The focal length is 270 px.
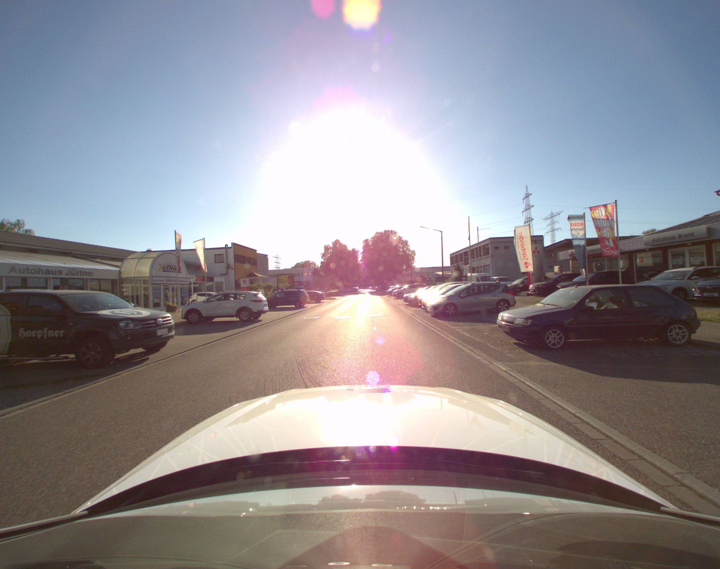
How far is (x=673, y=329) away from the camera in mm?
5608

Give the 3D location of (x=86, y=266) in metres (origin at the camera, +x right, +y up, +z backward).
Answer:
(-20.51, 1.17, -19.82)

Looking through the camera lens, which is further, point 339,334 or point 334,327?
point 334,327

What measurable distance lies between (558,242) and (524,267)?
19.7 metres

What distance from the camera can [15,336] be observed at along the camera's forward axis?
20.3 ft

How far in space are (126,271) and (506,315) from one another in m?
27.1

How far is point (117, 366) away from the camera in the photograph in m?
6.29

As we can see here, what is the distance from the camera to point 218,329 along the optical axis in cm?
1178

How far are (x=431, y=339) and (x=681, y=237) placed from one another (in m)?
17.0

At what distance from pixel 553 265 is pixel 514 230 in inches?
865

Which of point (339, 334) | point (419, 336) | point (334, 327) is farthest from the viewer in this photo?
point (334, 327)

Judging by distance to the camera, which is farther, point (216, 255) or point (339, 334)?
point (216, 255)

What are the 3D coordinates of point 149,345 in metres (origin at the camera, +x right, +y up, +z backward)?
(-5.53, -1.57, -6.90)

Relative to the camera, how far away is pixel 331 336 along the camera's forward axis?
850cm

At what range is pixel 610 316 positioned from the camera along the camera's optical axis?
5.70m

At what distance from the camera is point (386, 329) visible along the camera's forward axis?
31.3 feet

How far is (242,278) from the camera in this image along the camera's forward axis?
42.9m

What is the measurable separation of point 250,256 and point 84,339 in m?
42.3

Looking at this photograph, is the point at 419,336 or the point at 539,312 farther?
the point at 419,336

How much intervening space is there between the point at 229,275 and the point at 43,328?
36667 mm

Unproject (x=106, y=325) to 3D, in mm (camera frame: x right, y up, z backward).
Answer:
(-5916, -965, -6162)

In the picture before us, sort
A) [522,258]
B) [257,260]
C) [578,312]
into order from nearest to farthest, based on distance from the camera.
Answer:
1. [578,312]
2. [522,258]
3. [257,260]

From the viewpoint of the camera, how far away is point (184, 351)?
7.66 m
